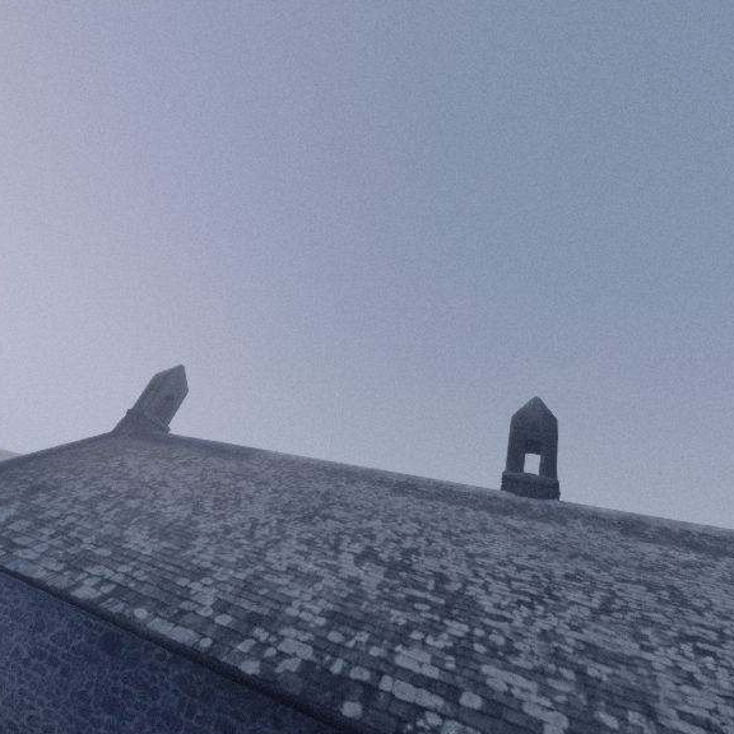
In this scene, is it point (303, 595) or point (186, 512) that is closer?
point (303, 595)

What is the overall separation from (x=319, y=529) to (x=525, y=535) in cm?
598

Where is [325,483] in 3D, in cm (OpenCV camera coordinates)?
(-152, 442, 1524)

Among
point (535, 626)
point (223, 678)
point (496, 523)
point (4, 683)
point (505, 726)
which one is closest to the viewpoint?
point (505, 726)

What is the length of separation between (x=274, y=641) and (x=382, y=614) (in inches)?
86.8

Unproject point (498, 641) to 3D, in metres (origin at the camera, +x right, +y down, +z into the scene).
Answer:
(2.56, 5.36, 7.94)

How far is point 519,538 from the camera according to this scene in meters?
11.6

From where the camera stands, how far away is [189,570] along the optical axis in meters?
10.2

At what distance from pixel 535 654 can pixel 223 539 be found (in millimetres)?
8108

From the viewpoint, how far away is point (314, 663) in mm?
7533

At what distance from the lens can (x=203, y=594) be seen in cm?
937

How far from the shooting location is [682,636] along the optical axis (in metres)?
8.04

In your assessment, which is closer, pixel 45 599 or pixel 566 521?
pixel 45 599

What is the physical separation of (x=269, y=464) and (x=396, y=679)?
433 inches

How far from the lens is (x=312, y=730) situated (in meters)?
6.70

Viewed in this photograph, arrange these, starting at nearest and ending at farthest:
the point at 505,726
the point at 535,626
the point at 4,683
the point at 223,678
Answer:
1. the point at 505,726
2. the point at 223,678
3. the point at 535,626
4. the point at 4,683

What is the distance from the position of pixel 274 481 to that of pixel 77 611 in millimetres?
6849

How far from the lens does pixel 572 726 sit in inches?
248

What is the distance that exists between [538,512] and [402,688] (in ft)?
25.6

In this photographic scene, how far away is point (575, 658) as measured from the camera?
7.57 meters

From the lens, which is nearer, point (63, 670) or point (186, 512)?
point (63, 670)

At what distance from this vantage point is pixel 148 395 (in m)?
22.3

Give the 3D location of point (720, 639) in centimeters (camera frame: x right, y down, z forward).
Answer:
(693, 538, 795)
